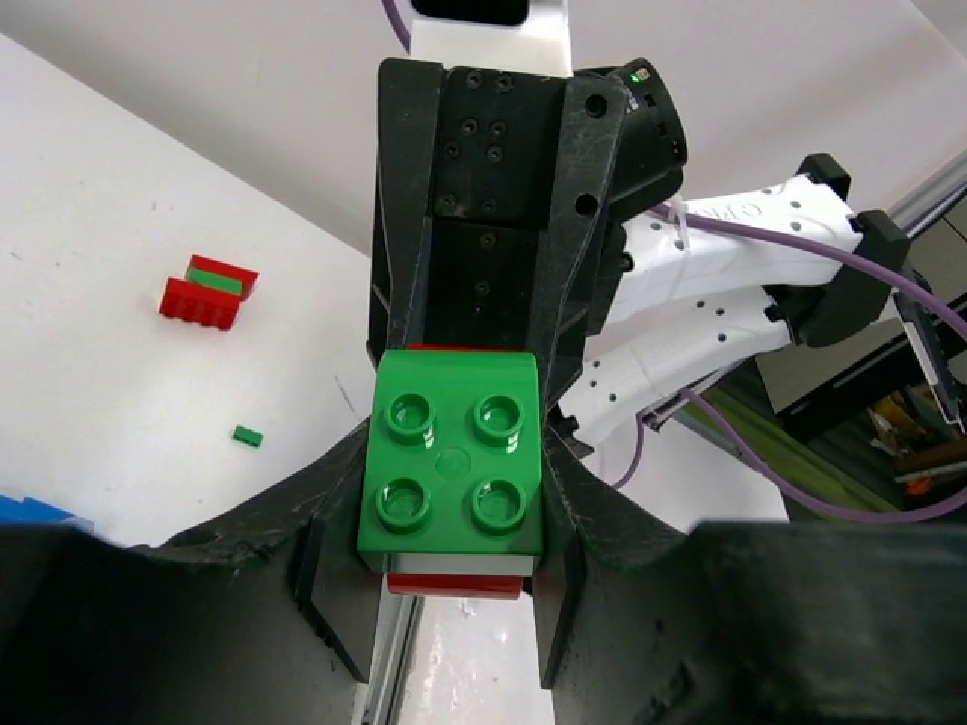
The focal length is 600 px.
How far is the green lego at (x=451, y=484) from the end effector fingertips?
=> 4.2 centimetres
